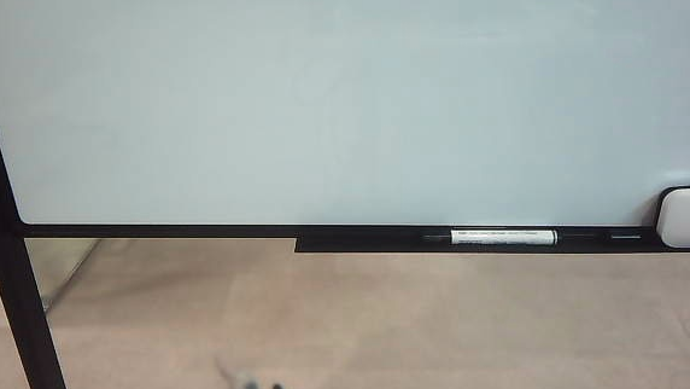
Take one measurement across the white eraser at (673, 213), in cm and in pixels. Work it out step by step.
Physical size ≈ 5.9 cm
Edge pixels: (673, 190), (673, 247)
Apparent size = 247 - 190 = 57 px
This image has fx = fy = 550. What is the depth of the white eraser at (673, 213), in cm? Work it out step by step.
Distance from the camera = focal length × physical size / apparent size = 550 × 5.9 / 57 = 56.9 cm
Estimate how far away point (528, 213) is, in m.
0.572
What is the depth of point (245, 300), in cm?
157.2
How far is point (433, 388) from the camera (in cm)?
126.8
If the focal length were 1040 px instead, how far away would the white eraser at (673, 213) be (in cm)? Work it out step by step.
Distance from the camera = focal length × physical size / apparent size = 1040 × 5.9 / 57 = 107.6 cm
